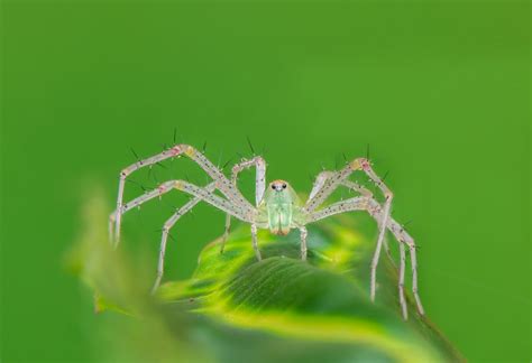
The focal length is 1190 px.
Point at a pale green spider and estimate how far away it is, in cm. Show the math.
Position in the image: (273, 207)
Opposite edges: (120, 180), (412, 239)
Apparent size = sqrt((412 - 120)**2 + (239 - 180)**2) = 298 px
Physical size ~ 2.4 cm
Distance from the camera = focal length * physical size / apparent size = 1190 * 2.4 / 298 = 9.6 cm
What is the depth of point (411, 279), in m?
0.084
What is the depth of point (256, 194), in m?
0.101
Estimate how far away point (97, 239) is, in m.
0.065
